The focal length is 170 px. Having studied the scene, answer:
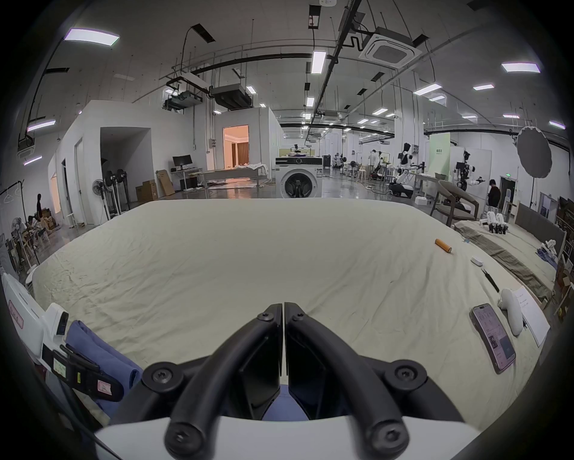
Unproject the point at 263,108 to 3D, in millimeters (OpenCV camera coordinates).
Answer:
(-952, -4904, 5764)

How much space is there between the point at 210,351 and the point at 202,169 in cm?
716.3

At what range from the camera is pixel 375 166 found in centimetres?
692.8

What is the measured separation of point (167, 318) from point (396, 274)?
48.3 cm

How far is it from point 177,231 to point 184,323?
1.504 feet

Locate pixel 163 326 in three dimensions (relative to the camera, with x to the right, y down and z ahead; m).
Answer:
(-0.213, 0.165, 0.214)

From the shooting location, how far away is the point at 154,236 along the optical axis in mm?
538

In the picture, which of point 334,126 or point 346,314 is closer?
point 346,314

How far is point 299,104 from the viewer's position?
7021mm

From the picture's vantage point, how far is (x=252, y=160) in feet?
21.646

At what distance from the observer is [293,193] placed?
2214 mm

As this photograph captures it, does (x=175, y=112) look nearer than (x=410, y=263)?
No

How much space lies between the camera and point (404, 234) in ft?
1.770

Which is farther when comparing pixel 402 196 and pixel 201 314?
pixel 402 196

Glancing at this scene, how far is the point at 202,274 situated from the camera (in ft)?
1.176

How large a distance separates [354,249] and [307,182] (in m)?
1.817

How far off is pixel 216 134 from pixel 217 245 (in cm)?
745.4

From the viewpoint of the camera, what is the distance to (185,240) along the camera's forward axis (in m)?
0.511

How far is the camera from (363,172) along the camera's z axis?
708.3cm

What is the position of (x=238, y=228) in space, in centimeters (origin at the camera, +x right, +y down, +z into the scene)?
(-17.3, -0.4, 60.0)

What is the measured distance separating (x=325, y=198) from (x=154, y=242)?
0.929 m

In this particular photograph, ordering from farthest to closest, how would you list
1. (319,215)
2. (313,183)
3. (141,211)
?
(313,183)
(141,211)
(319,215)

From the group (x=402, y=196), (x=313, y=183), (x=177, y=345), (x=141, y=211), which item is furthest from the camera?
(x=402, y=196)
